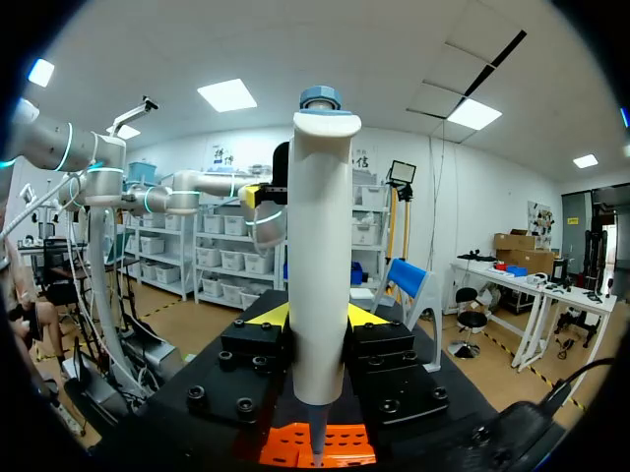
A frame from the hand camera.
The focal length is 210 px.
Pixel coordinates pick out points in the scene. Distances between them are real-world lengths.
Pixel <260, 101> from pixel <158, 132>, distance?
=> 7.0 feet
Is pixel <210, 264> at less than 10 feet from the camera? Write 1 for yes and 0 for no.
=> 1
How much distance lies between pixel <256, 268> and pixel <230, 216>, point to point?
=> 2.3 feet
